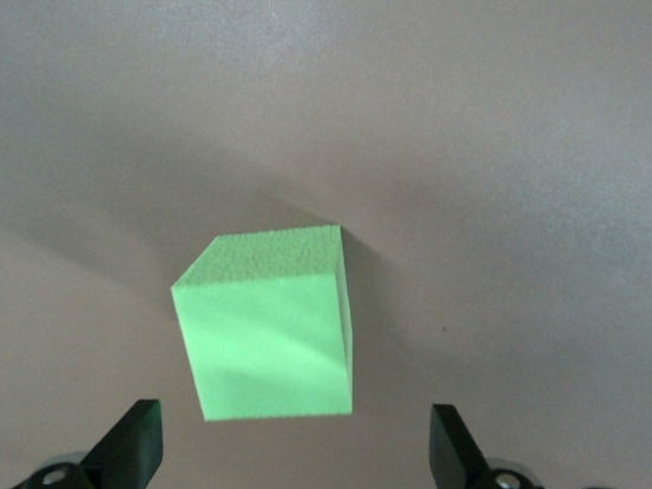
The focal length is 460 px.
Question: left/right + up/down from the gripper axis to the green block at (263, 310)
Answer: 1.3 centimetres to the left; 4.1 centimetres up

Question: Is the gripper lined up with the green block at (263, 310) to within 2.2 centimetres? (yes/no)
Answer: no

